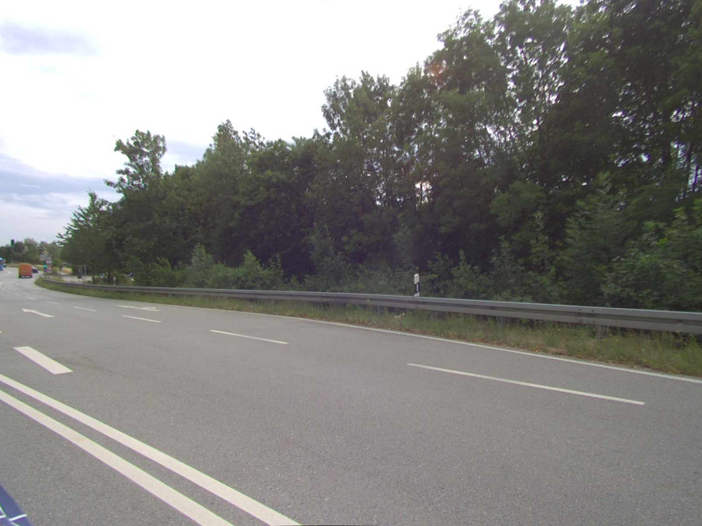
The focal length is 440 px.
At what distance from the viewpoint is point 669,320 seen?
22.8 ft

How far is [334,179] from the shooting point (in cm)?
2500

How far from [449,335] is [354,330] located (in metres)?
2.36

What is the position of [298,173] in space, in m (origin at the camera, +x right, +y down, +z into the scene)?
(-3.79, -6.20, 30.87)

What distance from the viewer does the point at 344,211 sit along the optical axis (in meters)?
24.8

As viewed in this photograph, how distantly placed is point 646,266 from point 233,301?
13953 millimetres

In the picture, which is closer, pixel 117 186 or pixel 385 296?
pixel 385 296

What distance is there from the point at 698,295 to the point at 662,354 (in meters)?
1.87

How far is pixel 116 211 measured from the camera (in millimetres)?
26476

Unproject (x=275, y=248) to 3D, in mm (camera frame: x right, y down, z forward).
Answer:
(-5622, -1059, 32094)

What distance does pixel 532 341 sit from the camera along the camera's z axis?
326 inches

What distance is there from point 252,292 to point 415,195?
33.3 feet

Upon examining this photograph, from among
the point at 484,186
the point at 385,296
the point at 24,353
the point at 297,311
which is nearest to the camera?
the point at 24,353

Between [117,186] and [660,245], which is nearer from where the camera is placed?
[660,245]

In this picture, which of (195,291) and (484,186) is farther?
(195,291)

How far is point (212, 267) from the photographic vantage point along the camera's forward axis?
2365 cm

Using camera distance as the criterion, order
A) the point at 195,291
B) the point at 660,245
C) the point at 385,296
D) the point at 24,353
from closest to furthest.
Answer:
the point at 24,353 < the point at 660,245 < the point at 385,296 < the point at 195,291

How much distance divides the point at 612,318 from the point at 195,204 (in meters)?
34.9

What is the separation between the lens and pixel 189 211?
119ft

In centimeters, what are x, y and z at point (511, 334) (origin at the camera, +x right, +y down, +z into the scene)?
(324, 142, 905)

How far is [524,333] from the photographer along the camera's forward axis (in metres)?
9.11

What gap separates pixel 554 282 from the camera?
10.3 meters

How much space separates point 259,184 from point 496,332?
20.1 m
